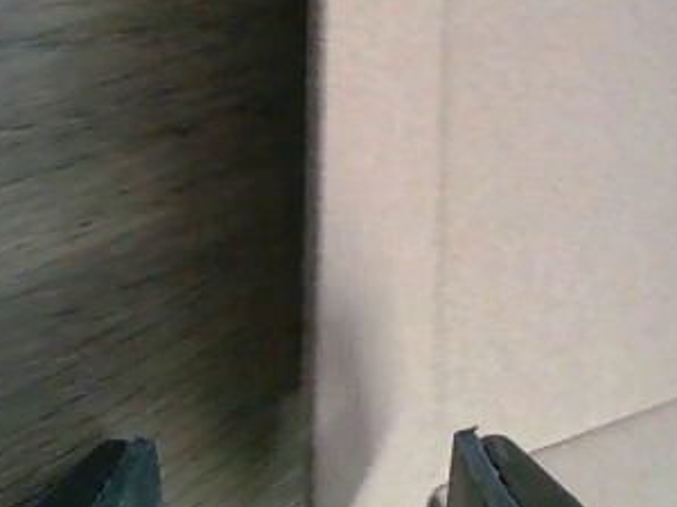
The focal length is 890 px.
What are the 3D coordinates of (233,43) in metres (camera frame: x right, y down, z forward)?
(-0.014, -0.027, 0.112)

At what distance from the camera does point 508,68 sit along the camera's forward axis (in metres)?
0.138

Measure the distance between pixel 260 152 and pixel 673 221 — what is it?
3.87 inches

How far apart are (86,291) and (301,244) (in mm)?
36

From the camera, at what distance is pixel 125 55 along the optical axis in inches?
3.88

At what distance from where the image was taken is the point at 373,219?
0.330 feet

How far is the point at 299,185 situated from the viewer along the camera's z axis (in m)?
0.123

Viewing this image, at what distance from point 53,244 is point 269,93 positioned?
0.128 feet

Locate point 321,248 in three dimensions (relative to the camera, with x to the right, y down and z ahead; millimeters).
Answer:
(-2, -1, 92)

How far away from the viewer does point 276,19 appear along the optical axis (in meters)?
0.118

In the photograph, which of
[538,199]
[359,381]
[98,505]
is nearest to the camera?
[98,505]

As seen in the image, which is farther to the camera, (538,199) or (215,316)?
(538,199)

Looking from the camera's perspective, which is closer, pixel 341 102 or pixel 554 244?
pixel 341 102

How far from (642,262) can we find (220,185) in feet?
0.306

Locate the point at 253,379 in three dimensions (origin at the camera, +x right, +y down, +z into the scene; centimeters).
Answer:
(-1.1, 1.6, 11.6)

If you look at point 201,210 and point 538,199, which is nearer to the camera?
point 201,210

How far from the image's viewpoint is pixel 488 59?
13.4 centimetres

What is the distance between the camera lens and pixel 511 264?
14.0 cm

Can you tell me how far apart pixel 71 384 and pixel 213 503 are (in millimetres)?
26

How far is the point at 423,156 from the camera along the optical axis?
10.9 centimetres

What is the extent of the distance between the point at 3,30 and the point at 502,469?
6.6cm

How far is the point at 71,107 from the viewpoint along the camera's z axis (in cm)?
9.3

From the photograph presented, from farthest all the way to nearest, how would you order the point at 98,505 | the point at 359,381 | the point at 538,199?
the point at 538,199 > the point at 359,381 > the point at 98,505
